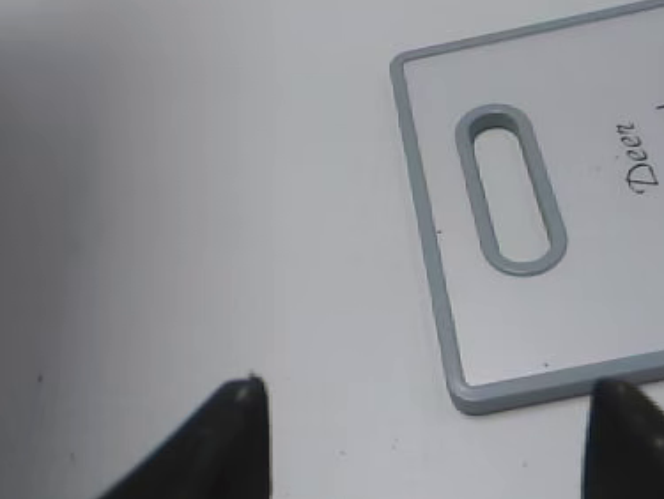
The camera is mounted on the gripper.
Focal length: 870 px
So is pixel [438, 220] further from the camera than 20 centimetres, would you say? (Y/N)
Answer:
Y
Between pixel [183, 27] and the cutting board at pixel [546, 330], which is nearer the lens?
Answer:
Closer: the cutting board at pixel [546, 330]
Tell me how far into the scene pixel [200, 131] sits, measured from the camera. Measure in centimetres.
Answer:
Its depth is about 48.2 centimetres.
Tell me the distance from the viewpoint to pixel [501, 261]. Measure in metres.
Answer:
Its depth is about 0.386 metres.
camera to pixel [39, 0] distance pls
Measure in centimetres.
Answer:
I'd estimate 58.4 centimetres.
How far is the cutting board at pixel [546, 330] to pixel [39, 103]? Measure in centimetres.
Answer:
About 32.8 centimetres.
